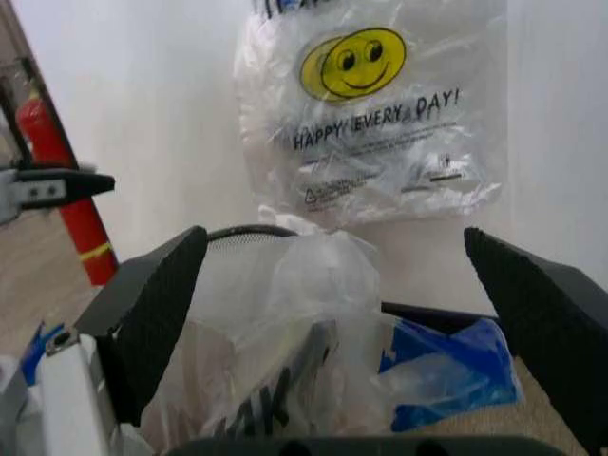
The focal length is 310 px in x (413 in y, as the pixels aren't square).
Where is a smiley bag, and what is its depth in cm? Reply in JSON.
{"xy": [372, 100], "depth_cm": 40.2}
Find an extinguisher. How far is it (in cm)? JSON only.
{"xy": [39, 127], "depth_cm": 79.9}
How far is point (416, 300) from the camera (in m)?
0.508
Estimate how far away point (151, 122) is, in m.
0.636
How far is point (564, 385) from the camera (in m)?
0.079
